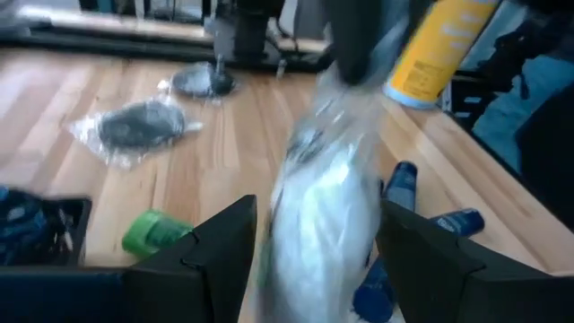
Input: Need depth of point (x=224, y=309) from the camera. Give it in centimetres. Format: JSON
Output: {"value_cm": 7.0}
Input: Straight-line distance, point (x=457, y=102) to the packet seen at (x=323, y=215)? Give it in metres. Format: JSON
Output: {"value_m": 0.785}
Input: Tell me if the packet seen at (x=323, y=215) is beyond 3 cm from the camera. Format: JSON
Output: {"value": true}
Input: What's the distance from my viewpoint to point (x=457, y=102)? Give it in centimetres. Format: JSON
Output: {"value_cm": 71.6}
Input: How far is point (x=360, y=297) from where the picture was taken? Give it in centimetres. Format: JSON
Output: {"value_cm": 21.3}
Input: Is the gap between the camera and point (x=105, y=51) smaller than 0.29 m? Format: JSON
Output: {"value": false}
